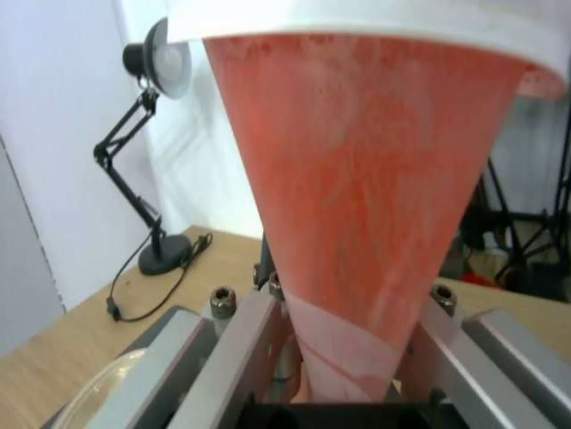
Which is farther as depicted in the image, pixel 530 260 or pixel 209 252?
pixel 530 260

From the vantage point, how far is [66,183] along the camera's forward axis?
89.2 cm

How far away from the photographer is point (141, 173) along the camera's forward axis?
1014 millimetres

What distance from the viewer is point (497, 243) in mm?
1839

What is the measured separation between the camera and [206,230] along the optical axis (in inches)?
36.96

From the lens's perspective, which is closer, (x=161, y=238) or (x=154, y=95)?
(x=154, y=95)

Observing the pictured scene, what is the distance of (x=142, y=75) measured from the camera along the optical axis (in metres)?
0.65

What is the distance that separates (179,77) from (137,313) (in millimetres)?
409

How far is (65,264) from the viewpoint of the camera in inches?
37.85

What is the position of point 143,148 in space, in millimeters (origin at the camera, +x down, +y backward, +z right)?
(-174, -1004, -499)

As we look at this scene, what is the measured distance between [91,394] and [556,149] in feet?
9.54

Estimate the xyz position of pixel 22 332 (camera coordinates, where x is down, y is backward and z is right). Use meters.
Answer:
(0.264, -0.863, -0.793)

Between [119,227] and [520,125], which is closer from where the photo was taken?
[119,227]

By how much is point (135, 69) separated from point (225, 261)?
40.0 centimetres

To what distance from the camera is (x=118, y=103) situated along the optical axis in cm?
94.1

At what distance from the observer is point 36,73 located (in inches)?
30.54

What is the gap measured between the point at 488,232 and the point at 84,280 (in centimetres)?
226.9
